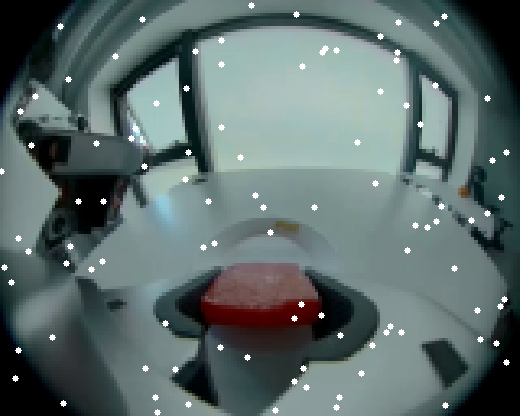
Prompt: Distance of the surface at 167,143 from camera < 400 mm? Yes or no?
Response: No.

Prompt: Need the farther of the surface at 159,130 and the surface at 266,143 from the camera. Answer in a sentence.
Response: The more distant is the surface at 159,130.

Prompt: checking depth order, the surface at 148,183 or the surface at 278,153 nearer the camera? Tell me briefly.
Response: Closer: the surface at 278,153

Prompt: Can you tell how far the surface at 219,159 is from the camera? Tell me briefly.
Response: 751 mm from the camera.

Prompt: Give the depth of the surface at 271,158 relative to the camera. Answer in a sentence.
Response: Its depth is about 674 mm.

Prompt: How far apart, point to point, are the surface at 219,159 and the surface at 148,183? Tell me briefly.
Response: approx 915 mm

